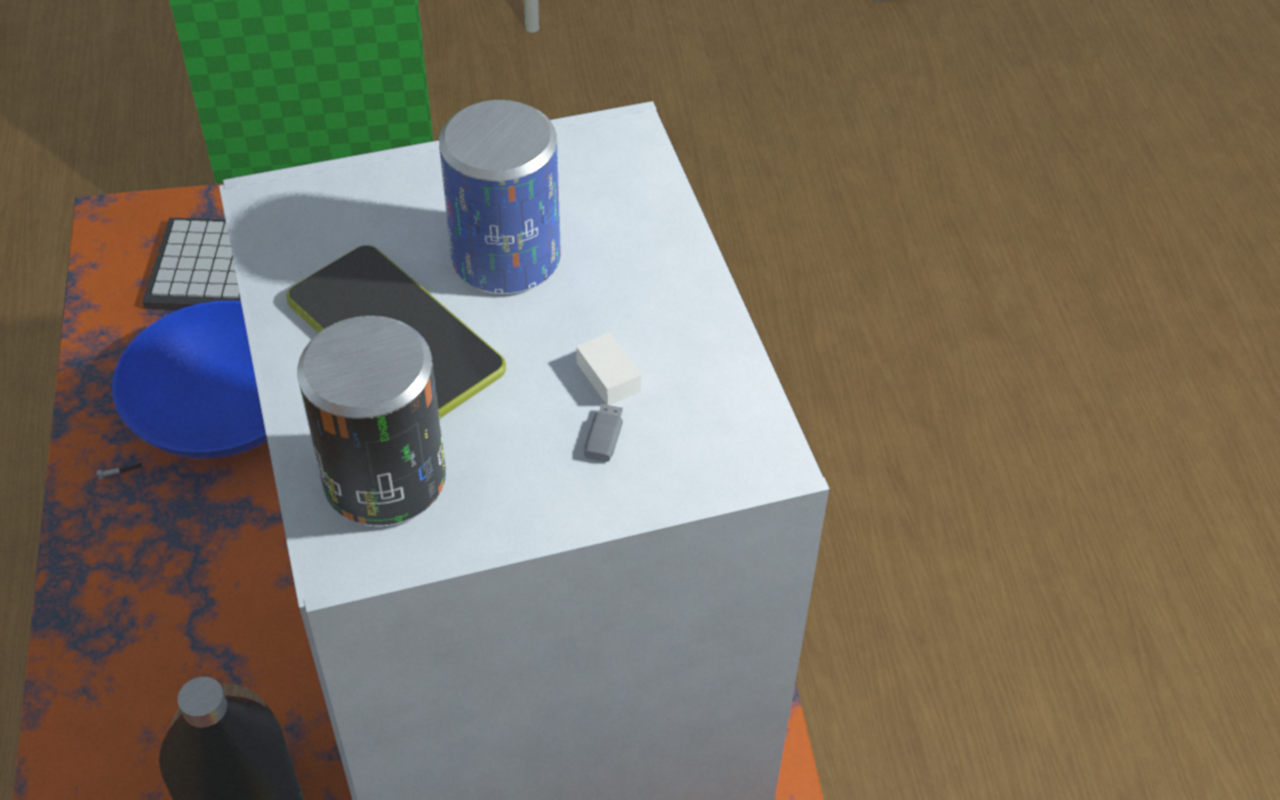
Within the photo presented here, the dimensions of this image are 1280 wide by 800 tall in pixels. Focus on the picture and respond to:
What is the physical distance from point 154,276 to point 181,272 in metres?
0.029

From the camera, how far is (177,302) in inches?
68.32

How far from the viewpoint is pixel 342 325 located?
0.911 m

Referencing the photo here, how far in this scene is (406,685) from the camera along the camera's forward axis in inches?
39.78

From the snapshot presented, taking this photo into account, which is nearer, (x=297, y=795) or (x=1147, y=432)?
(x=297, y=795)

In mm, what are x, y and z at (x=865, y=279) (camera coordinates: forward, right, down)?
(2845, 395, -211)

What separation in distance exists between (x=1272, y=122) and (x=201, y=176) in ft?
6.668

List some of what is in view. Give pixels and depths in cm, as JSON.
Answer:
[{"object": "bowl", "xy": [192, 384], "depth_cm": 167.4}, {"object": "plug", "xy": [604, 433], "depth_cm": 99.3}]

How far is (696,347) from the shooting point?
3.447ft

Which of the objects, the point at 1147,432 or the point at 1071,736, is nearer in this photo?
the point at 1071,736

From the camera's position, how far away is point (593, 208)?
1131mm

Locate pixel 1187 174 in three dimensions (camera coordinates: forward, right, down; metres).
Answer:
(3.028, 1.021, -0.421)

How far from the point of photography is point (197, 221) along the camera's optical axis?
180.8 cm

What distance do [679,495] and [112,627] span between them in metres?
0.743

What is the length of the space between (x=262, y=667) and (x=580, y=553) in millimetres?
619

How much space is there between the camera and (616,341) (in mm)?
1031

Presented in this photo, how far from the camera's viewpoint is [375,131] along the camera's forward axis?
2556 millimetres
